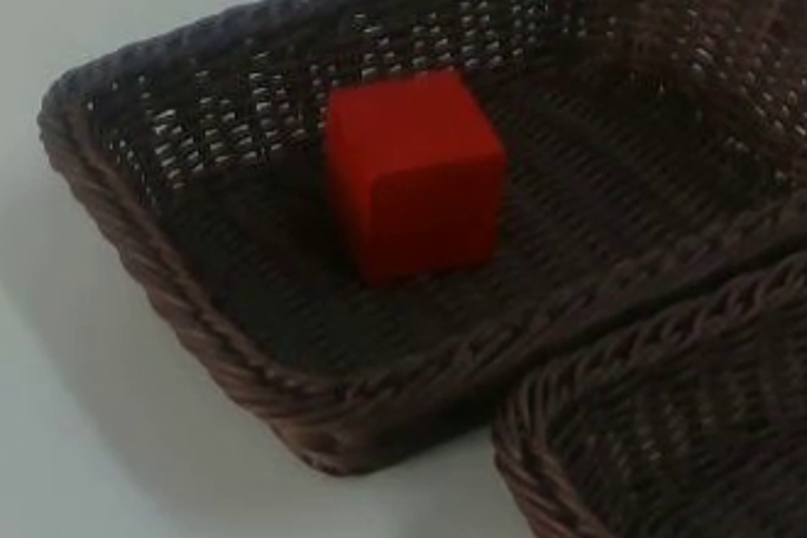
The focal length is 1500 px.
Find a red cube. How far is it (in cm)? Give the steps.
Location: (414, 152)
Endpoints: (401, 83), (435, 270)
Apparent size = sqrt((435 - 401)^2 + (270 - 83)^2) = 190 px
Real size: about 6.7 cm
Depth = focal length * real size / apparent size = 1500 * 6.7 / 190 = 52.9 cm
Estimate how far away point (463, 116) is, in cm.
51.8
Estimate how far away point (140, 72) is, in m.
0.54
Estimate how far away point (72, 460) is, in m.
0.51
